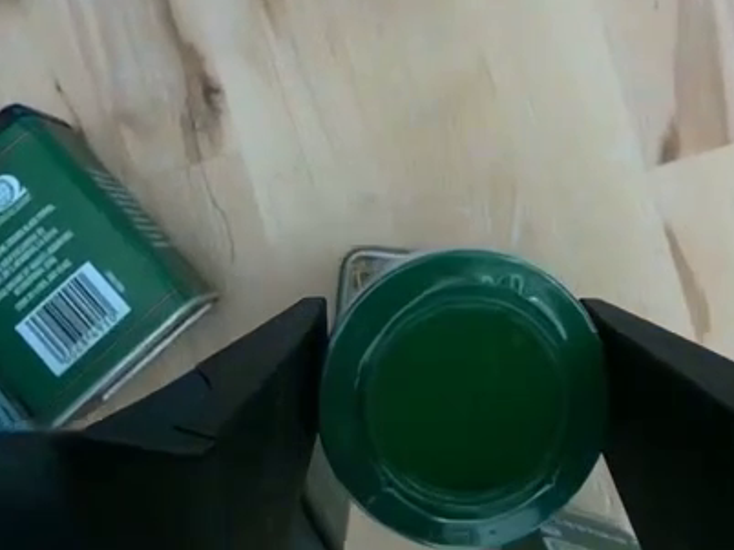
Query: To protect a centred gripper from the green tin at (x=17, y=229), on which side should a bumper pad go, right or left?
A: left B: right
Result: A
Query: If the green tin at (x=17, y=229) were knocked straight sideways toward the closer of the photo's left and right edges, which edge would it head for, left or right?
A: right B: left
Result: B
